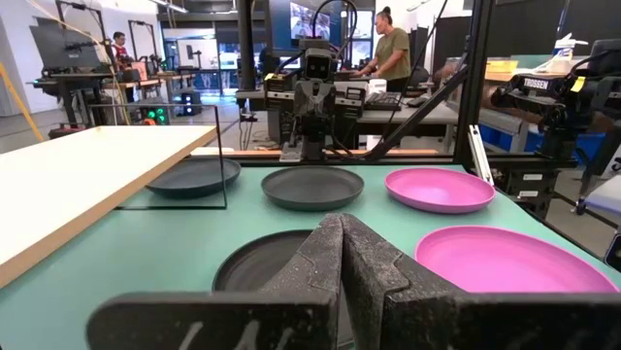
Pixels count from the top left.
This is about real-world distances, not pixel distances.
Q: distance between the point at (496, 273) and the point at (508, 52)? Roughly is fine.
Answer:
approx. 300 centimetres
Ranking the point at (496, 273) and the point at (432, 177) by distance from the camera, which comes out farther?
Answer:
the point at (432, 177)
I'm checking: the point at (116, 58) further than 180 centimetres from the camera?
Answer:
yes
